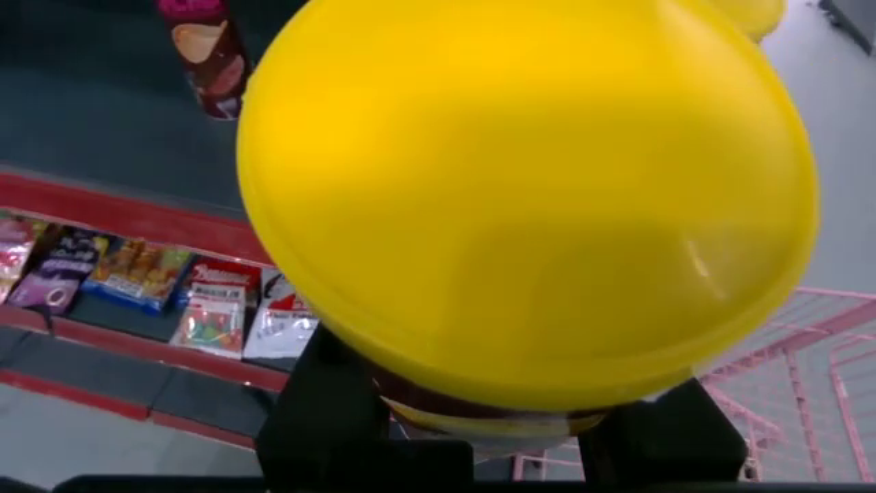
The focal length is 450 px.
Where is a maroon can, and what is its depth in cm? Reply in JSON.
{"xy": [205, 36], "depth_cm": 39.2}
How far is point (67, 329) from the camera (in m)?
0.79
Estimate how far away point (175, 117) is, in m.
0.47
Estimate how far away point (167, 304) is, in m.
0.79
